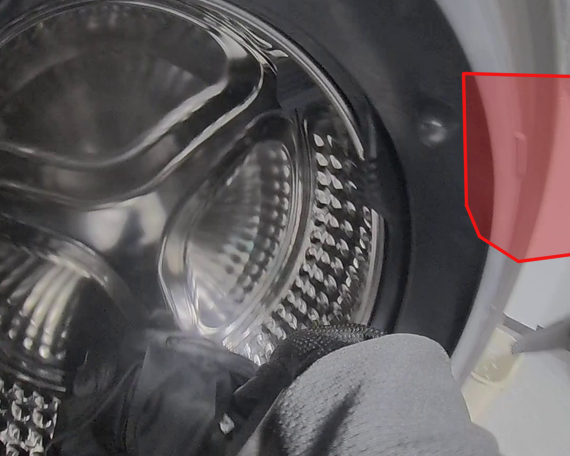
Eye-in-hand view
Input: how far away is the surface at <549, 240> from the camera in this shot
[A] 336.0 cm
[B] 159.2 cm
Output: [B]
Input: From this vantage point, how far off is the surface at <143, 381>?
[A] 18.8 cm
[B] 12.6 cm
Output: [A]
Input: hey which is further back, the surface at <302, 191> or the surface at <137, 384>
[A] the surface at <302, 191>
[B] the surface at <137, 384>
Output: [A]
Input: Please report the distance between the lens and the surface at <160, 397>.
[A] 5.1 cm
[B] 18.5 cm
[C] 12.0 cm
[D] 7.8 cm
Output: [B]
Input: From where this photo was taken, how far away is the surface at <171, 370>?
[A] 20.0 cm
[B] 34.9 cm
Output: [A]
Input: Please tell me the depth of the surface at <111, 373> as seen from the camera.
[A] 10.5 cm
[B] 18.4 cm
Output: [B]
